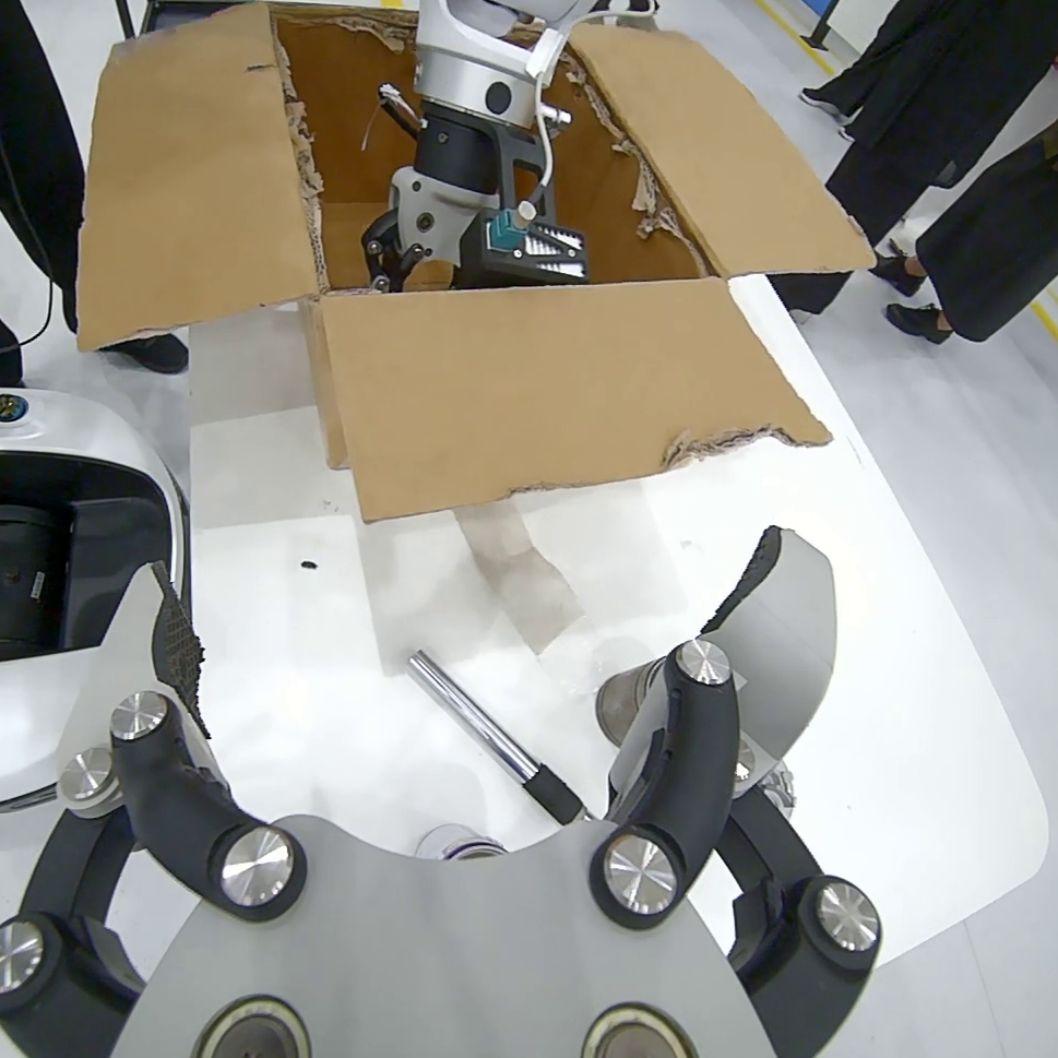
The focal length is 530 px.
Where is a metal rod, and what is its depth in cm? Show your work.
Location: (429, 675)
Opposite edges: (411, 657), (534, 778)
Size in the image = √((534 − 411)² + (778 − 657)²) = 173 px
Physical size ≈ 10.4 cm
Depth = focal length × physical size ÷ size in the image = 530 × 10.4 ÷ 173 = 31.9 cm
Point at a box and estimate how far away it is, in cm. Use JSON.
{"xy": [245, 155], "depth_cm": 28.2}
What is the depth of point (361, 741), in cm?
31.3
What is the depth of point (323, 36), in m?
0.37
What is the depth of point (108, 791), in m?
0.08
